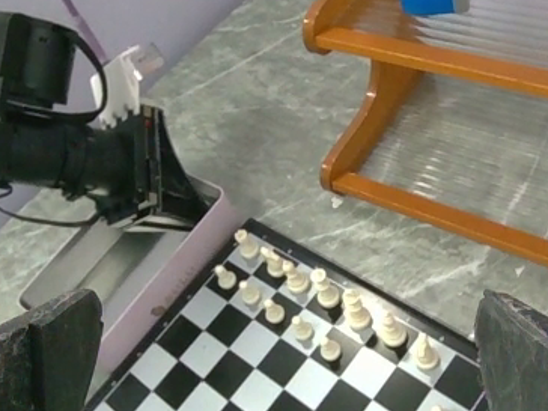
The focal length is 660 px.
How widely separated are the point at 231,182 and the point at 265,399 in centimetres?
24.8

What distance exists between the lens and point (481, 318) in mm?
143

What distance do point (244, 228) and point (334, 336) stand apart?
0.490ft

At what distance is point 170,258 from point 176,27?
38.6 centimetres

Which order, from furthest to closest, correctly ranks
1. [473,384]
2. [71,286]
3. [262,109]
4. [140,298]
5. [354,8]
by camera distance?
[262,109]
[71,286]
[140,298]
[354,8]
[473,384]

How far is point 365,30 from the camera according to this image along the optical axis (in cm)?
50.5

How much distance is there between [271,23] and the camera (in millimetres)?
818

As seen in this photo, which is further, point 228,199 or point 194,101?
point 194,101

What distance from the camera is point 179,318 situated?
0.575m

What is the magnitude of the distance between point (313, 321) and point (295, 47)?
37.1cm

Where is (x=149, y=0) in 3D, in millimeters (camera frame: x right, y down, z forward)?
(-149, -246, 806)

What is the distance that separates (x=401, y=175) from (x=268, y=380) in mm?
229

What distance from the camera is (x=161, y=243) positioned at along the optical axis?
65.2cm

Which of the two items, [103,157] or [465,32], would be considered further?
[103,157]

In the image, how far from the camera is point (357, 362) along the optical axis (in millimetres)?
495

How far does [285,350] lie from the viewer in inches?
20.52

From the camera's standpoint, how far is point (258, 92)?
747mm

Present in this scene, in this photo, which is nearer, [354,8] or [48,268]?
[354,8]

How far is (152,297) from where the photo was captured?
0.573 metres

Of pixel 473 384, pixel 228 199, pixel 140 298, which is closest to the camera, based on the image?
pixel 473 384

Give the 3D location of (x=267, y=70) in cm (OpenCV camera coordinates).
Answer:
(-0.7, -15.7, 76.7)

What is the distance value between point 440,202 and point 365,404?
0.198 m

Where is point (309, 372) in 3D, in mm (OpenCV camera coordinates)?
(28, 130, 503)
